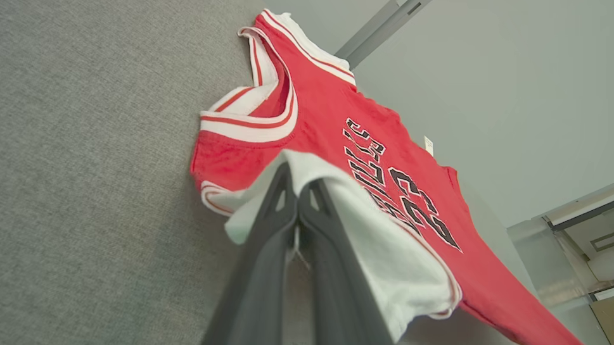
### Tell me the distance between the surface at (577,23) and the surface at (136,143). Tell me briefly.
Roughly 0.850 metres.

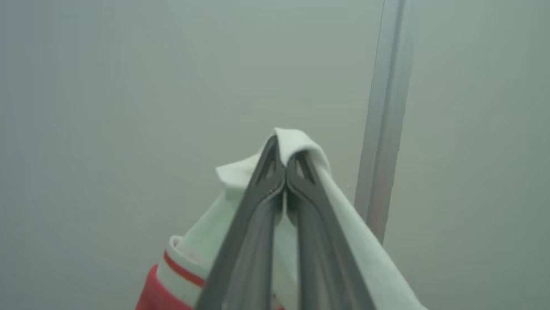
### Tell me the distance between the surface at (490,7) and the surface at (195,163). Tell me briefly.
Roughly 0.462 metres.

